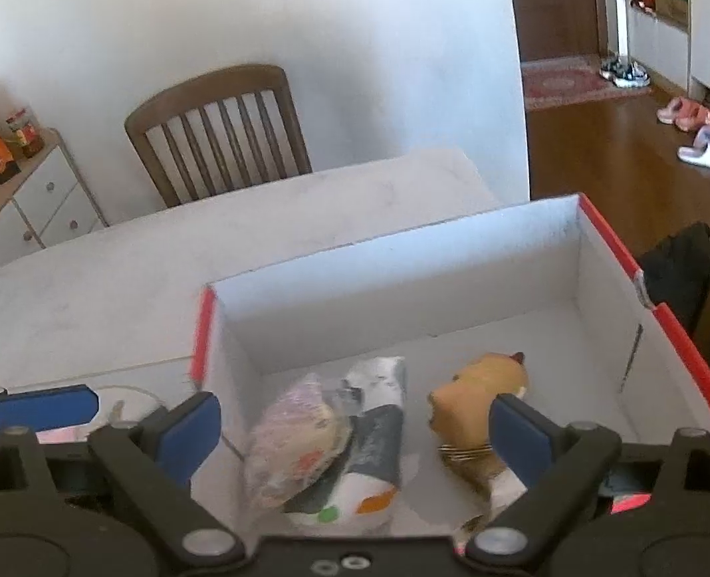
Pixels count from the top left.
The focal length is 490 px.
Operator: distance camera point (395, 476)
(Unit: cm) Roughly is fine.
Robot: 27 centimetres
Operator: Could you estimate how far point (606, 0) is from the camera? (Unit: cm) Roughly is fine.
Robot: 228 centimetres
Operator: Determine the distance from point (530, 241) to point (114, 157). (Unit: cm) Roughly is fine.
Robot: 130 centimetres
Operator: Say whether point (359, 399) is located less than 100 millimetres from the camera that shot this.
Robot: no
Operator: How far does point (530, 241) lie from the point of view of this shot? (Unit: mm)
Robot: 345 millimetres
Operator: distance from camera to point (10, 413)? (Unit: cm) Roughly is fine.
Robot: 17 centimetres
